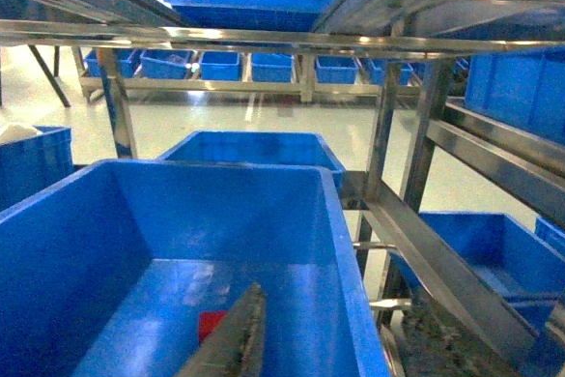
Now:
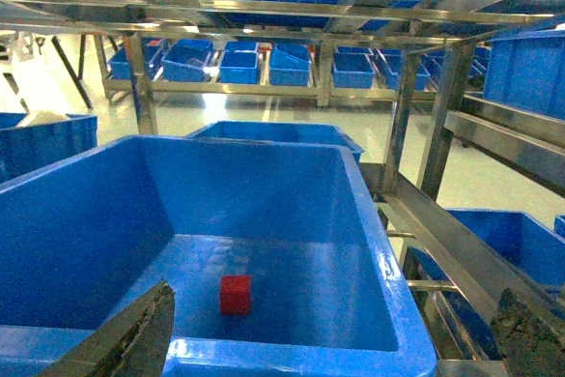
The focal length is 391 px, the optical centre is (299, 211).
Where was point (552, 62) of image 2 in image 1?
[533, 71]
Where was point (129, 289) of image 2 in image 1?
[106, 326]
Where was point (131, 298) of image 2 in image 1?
[107, 337]
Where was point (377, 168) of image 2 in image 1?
[360, 176]
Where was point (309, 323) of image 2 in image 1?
[291, 358]
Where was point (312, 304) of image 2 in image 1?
[294, 335]
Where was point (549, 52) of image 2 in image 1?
[529, 62]
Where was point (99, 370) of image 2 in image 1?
on the gripper
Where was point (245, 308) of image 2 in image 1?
hidden
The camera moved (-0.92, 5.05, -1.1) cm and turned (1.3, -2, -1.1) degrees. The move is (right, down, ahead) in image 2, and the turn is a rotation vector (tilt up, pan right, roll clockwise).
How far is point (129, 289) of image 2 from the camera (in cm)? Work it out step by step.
Match in image 1: (106, 326)
Lens distortion: small
With the camera's turn undone = (106, 326) rotated by (-1.3, 2, 1.1) degrees = (119, 330)
Parallax in y = 330 − 289 = 41 px
Pixels from centre = 330 − 211 = 119 px
Depth = (focal length × move down − pixels from centre × move ahead) / parallax = (391 × 5.05 − 119 × (-1.1)) / 41 = (1974.55 − (-130.9)) / 41 = 2105.45 / 41 = 51.4 cm
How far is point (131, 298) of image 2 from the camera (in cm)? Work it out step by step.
Match in image 1: (107, 337)
Lens distortion: small
With the camera's turn undone = (107, 337) rotated by (-1.3, 2, 1.1) degrees = (120, 341)
Parallax in y = 341 − 298 = 43 px
Pixels from centre = 341 − 211 = 130 px
Depth = (focal length × move down − pixels from centre × move ahead) / parallax = (391 × 5.05 − 130 × (-1.1)) / 43 = (1974.55 − (-143)) / 43 = 2117.55 / 43 = 49.2 cm
